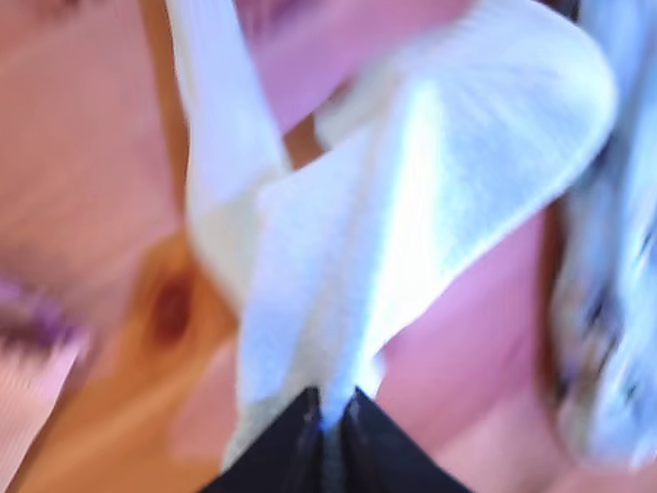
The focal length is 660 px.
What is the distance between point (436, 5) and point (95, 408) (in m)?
0.218

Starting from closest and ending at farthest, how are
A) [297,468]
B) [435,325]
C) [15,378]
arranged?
1. [297,468]
2. [15,378]
3. [435,325]

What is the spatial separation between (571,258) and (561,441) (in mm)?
82

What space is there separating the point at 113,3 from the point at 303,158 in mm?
96

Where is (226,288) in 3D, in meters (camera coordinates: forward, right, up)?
(0.271, -0.042, -0.018)

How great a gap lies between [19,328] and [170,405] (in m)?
0.067

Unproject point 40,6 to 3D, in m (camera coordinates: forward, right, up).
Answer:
(0.259, -0.112, 0.093)

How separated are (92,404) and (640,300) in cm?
22.1

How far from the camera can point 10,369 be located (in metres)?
0.251

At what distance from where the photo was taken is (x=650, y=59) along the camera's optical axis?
255 mm

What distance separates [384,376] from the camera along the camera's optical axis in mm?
283

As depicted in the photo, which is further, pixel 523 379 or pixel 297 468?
pixel 523 379

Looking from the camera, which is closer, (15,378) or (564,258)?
(15,378)

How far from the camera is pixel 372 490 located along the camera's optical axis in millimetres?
94

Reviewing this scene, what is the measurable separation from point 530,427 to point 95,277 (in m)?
0.197

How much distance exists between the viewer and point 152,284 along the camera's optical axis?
26.7 centimetres

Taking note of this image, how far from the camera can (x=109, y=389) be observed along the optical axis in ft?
0.872

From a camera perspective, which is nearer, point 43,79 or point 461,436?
point 43,79

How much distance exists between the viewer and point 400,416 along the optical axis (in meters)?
0.285

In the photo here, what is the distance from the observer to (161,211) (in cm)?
26.7

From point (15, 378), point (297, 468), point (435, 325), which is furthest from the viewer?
point (435, 325)

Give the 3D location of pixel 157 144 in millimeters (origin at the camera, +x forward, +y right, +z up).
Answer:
(267, -69, 41)

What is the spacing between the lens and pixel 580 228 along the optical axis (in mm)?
278
